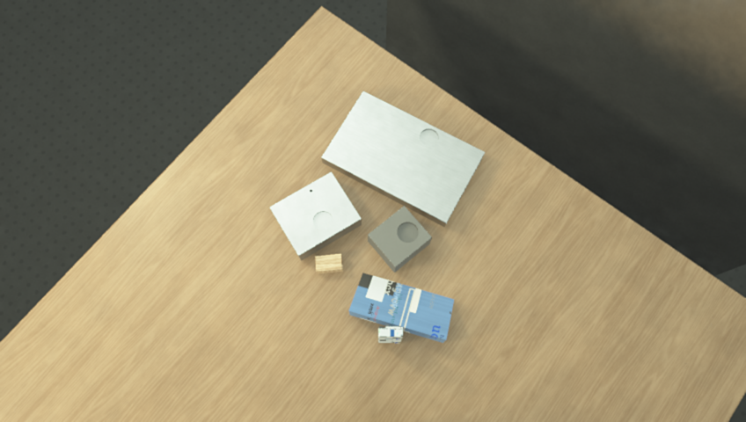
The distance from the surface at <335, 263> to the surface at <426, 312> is 5 inches.
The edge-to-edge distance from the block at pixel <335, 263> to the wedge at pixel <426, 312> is 1 inch.
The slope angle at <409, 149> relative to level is 0 degrees.
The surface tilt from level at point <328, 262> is 0 degrees.
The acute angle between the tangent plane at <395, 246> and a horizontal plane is 0 degrees.
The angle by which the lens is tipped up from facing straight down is 17 degrees.
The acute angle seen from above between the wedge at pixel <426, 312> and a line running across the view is 17 degrees.
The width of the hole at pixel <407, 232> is 1 inch.
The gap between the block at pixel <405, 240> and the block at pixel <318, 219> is 1 inch.
